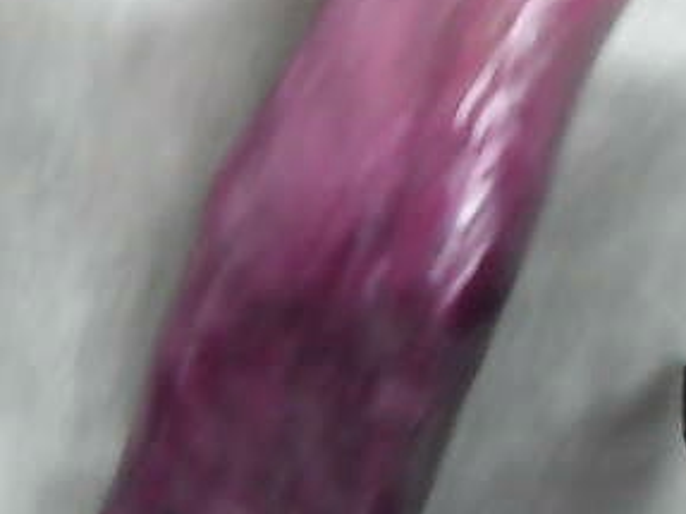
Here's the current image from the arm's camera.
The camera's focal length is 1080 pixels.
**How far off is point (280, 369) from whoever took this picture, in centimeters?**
Around 12.4 cm.

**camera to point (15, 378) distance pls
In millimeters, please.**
The camera is 169 mm from point (15, 378).

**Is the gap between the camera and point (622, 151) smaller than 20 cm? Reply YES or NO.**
YES

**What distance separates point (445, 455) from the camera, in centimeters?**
That's 16.2 cm.

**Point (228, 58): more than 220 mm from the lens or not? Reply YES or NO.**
NO

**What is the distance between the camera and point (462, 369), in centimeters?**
It's roughly 12.2 cm from the lens.

